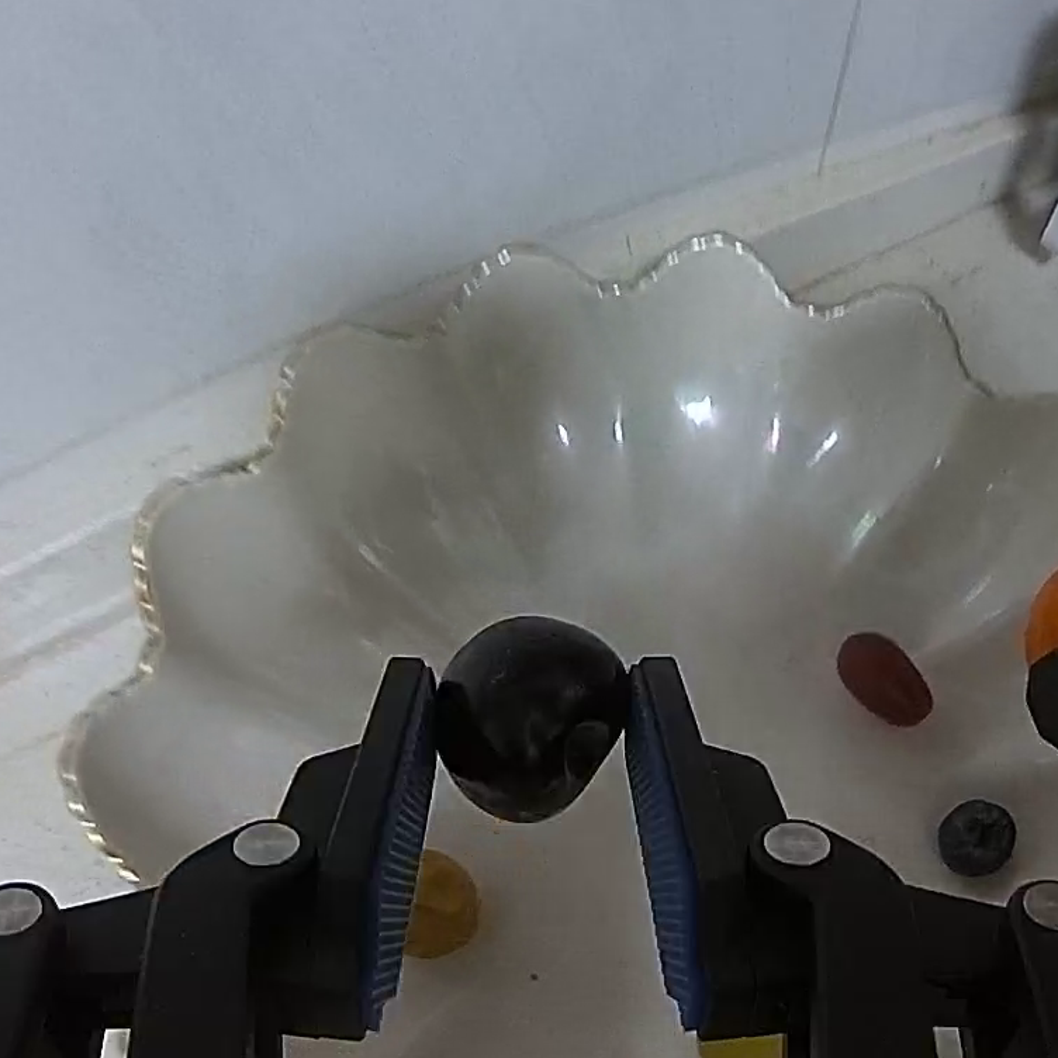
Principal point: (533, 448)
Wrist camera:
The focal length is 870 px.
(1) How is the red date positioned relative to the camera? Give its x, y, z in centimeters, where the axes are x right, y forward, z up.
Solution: (10.0, 22.7, -6.2)
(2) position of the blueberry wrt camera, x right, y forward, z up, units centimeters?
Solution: (12.2, 19.8, -10.3)
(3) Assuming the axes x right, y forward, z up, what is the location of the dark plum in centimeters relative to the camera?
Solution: (0.0, 11.3, -3.5)
